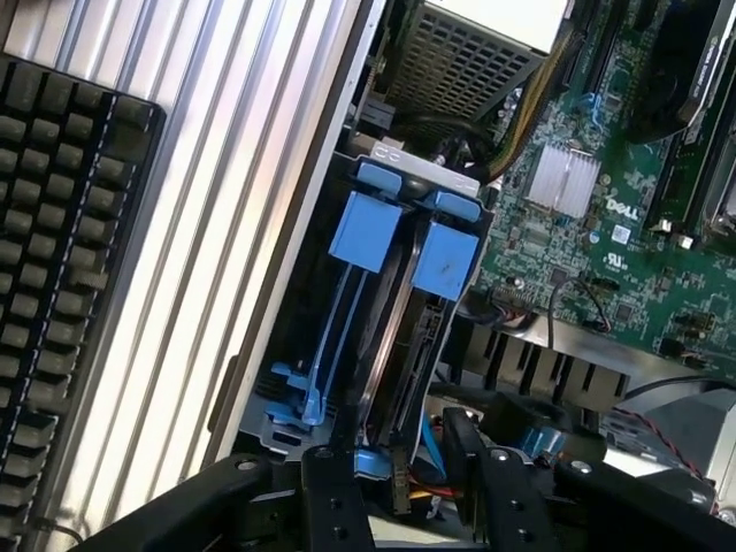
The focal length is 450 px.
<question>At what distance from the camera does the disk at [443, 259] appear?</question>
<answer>It's roughly 7.0 in from the lens.</answer>
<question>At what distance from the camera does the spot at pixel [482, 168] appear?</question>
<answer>It's roughly 9.7 in from the lens.</answer>
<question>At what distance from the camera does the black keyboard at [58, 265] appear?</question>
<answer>It's roughly 11.0 in from the lens.</answer>
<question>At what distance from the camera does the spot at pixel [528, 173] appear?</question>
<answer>It's roughly 12.6 in from the lens.</answer>
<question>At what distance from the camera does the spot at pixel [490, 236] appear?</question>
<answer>It's roughly 12.7 in from the lens.</answer>
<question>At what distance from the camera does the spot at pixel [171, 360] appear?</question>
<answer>It's roughly 12.7 in from the lens.</answer>
